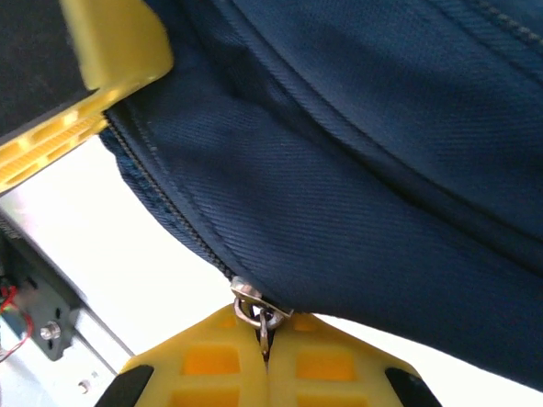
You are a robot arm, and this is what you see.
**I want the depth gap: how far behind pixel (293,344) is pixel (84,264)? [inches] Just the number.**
6.9

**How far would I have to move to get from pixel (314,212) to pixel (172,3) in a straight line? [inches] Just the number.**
3.1

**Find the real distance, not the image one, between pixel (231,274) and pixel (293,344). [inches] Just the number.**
0.8

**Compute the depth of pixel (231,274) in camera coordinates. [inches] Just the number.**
3.2

